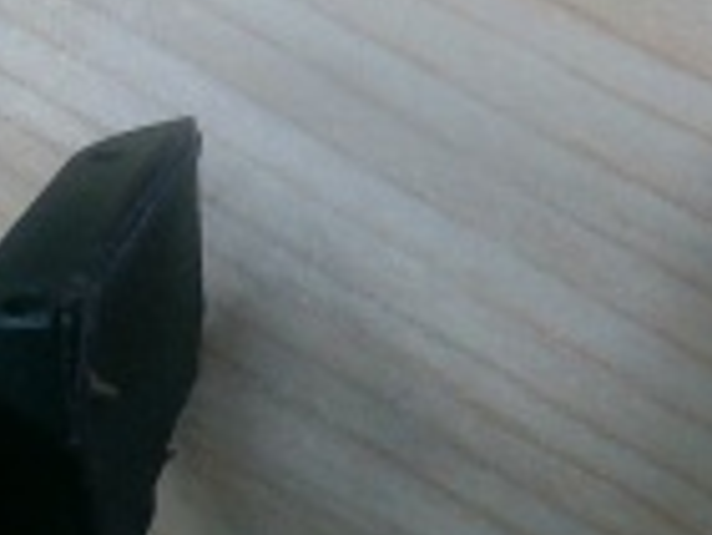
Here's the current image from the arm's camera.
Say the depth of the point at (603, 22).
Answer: Approx. 4.5 inches
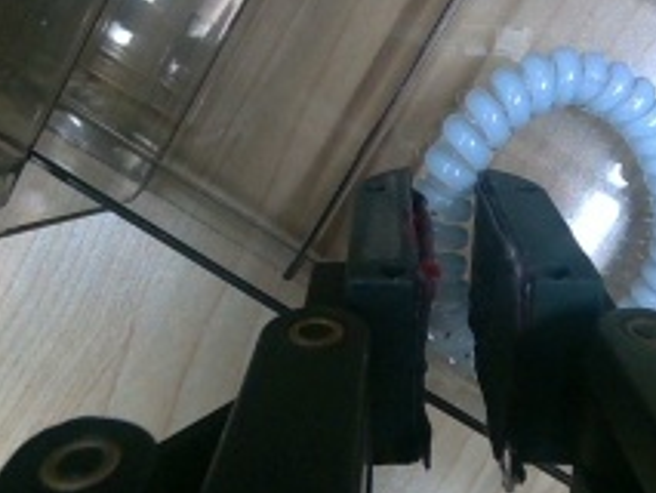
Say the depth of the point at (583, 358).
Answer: Approx. 2.9 inches
